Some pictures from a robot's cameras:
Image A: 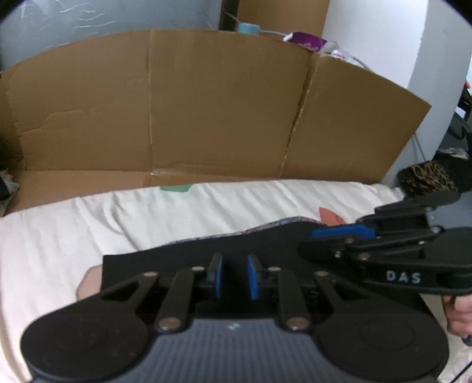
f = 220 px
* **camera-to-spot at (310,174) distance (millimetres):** 353
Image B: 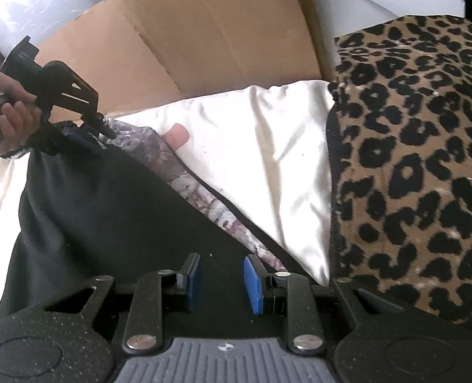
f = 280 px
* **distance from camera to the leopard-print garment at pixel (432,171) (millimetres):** 129
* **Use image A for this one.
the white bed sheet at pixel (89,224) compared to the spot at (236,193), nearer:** white bed sheet at pixel (89,224)
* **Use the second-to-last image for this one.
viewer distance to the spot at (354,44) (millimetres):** 347
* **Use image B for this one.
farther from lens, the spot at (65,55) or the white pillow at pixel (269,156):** spot at (65,55)
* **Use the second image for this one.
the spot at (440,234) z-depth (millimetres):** 120
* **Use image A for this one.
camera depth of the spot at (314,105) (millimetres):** 267
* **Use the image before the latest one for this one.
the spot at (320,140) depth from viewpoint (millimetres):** 310
